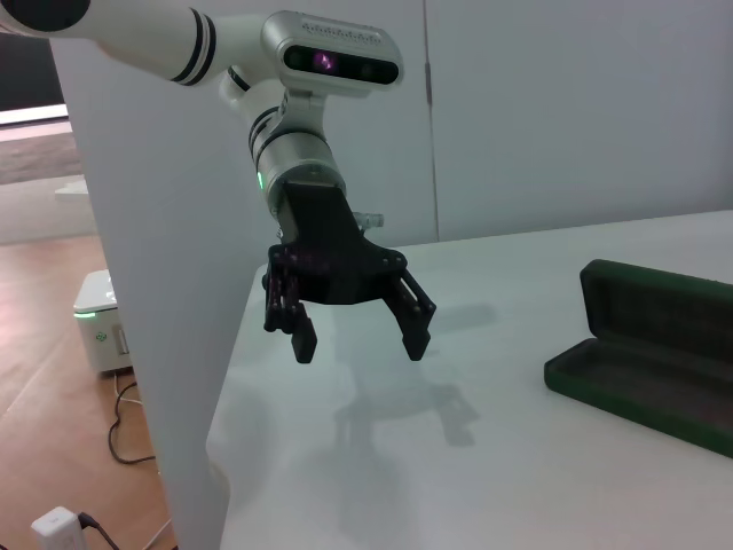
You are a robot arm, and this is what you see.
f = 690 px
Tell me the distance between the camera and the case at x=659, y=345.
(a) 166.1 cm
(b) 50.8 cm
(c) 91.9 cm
b
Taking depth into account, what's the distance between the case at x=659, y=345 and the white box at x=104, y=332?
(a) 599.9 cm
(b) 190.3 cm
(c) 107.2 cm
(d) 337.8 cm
b
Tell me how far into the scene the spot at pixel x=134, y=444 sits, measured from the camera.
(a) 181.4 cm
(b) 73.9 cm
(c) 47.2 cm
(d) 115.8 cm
a
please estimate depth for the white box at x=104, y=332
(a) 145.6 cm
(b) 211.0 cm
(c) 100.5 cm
b
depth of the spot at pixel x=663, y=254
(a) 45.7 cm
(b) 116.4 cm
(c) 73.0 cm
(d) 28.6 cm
c
